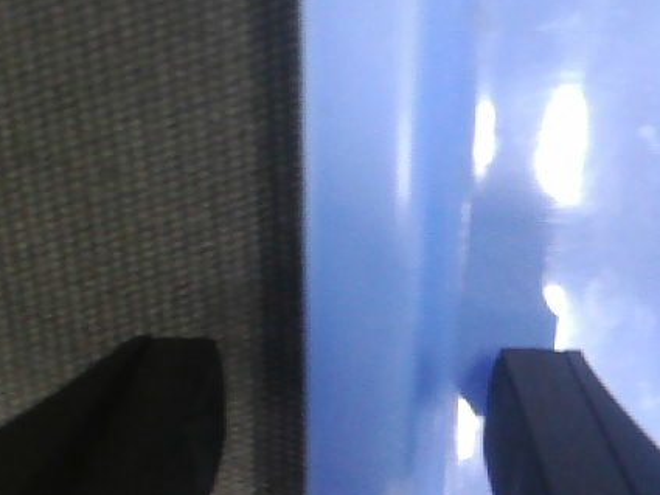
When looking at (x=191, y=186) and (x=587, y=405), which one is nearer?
(x=587, y=405)

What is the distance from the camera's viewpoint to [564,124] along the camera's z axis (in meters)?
0.127

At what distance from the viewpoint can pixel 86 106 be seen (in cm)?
13.0

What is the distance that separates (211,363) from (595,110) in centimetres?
7.4

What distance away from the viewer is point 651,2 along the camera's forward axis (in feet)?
0.396

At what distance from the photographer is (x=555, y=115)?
0.126 metres

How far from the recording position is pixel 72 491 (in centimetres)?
8.3

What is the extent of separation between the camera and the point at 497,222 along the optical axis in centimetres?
13.2

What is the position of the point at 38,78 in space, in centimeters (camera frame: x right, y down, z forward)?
(-4.8, -2.8, 12.9)

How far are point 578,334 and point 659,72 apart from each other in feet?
0.155

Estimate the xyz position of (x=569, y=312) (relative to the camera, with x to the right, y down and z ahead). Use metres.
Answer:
(0.043, 0.012, 0.137)

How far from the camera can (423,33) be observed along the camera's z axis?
9.7 cm

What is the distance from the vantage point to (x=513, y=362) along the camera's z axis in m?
0.111

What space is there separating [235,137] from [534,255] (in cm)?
5.6

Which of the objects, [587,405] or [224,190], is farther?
[224,190]

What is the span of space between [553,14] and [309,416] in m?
0.073

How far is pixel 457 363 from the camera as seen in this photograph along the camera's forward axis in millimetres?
140

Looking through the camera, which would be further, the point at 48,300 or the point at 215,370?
the point at 48,300

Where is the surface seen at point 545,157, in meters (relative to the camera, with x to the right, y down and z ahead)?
(0.036, -0.015, 0.129)

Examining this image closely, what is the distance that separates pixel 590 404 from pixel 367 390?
1.18 inches

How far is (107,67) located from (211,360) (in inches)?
2.08
